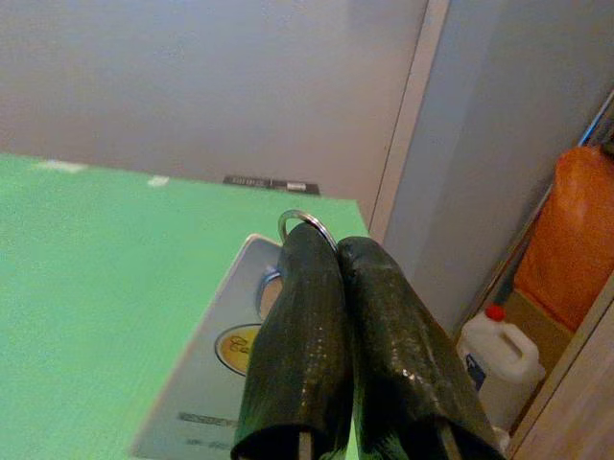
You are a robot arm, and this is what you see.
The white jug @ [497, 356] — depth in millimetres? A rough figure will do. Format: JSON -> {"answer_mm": 728}
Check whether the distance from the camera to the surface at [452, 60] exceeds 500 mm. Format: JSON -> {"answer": true}
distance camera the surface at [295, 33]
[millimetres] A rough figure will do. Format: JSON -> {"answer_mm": 621}
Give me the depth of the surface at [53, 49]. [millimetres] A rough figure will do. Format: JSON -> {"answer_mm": 574}
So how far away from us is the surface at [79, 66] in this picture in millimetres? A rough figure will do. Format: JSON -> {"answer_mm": 588}
